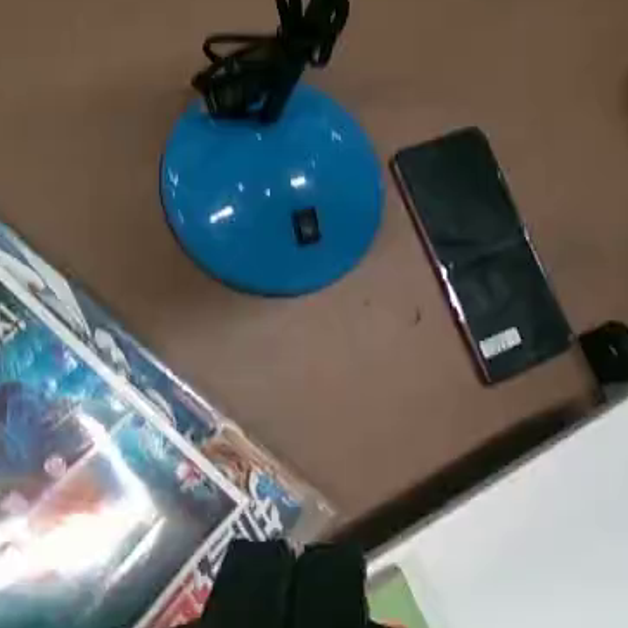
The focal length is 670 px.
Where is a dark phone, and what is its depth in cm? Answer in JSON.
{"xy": [507, 310], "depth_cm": 45.2}
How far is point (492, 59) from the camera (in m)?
0.478
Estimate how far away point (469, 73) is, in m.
0.471
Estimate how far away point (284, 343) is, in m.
0.413
